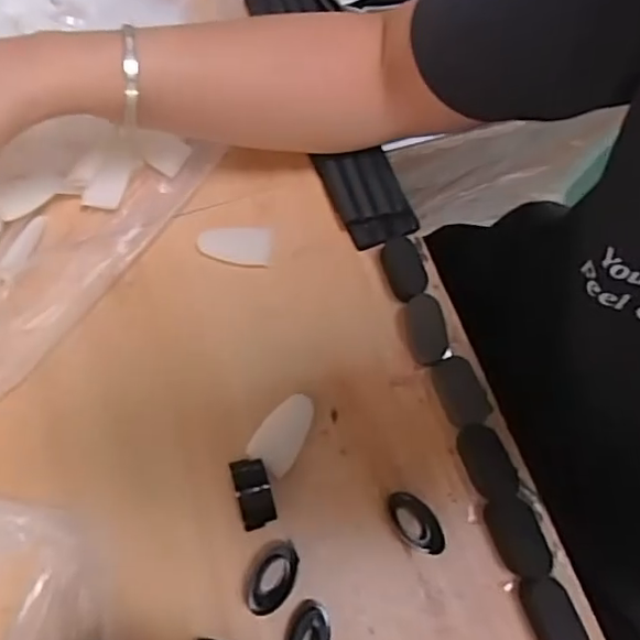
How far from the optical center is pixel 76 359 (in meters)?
0.347

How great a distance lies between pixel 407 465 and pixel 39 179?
0.273 m

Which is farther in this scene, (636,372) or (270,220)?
(636,372)

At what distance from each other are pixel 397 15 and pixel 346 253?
0.142m

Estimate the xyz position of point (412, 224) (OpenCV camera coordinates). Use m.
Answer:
(0.056, -0.061, 0.391)

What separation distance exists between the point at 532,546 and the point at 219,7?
0.376m

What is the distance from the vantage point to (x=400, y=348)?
0.380 m

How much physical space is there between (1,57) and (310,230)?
0.657 ft

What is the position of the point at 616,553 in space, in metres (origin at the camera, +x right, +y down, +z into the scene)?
(0.185, 0.145, 0.449)

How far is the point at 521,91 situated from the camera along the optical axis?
31.8 centimetres

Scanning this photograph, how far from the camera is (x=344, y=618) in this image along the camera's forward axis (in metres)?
0.336

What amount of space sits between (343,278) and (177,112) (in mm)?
140

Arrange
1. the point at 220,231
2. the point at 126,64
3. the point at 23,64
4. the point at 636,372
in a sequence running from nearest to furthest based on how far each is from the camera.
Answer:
1. the point at 23,64
2. the point at 126,64
3. the point at 220,231
4. the point at 636,372

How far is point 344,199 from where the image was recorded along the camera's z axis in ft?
1.250

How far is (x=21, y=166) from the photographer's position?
0.352m

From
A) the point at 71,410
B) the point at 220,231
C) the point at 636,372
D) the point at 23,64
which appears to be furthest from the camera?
the point at 636,372

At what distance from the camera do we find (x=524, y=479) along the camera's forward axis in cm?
36.5

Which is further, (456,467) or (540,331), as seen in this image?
(540,331)

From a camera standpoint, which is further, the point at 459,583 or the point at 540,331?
the point at 540,331

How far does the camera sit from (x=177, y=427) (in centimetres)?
35.3

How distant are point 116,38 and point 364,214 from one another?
17.5cm

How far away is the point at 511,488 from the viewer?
1.153 feet

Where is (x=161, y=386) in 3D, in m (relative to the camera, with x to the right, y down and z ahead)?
(-0.092, 0.037, 0.356)
